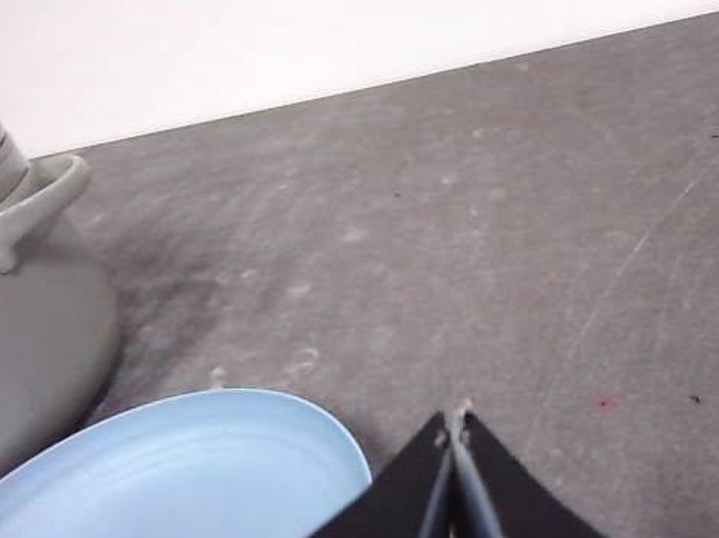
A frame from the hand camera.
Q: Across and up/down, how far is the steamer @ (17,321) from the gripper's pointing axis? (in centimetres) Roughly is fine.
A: Left: 19 centimetres; down: 5 centimetres.
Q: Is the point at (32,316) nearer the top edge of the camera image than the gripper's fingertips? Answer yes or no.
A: Yes.
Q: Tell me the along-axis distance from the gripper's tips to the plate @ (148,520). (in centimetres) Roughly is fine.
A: 12 centimetres.
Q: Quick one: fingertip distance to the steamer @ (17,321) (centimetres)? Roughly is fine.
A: 27 centimetres.
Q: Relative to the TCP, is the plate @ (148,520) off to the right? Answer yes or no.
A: No.
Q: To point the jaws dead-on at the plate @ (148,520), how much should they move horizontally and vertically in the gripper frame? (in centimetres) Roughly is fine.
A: Left: 13 centimetres; down: 12 centimetres.
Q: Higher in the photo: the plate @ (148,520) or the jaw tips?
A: The jaw tips.
